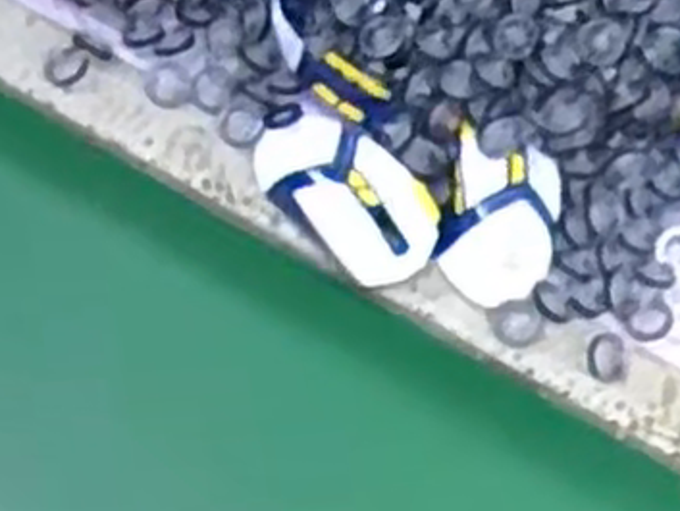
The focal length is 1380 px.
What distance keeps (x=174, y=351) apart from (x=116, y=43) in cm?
18.6

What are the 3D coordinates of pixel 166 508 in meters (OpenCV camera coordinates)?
(-0.095, 0.138, 0.758)

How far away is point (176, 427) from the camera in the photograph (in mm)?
766

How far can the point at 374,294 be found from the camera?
30.56 inches

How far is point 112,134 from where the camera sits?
0.79 meters

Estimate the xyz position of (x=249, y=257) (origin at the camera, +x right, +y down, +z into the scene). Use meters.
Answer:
(-0.051, 0.001, 0.776)

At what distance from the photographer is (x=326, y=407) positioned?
762 millimetres

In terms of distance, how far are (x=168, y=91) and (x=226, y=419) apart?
19.4 centimetres

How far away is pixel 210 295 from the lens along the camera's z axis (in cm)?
77.3

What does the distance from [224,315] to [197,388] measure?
43 mm

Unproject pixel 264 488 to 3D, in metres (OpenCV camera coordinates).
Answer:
(-0.042, 0.127, 0.758)

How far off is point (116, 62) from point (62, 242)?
11.2 cm

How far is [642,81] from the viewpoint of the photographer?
811 millimetres

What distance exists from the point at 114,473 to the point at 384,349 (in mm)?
164

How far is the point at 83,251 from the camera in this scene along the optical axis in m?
0.78

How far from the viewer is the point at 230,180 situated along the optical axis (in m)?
0.79

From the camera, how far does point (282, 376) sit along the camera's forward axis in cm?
76.6

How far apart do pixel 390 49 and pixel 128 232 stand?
0.600ft
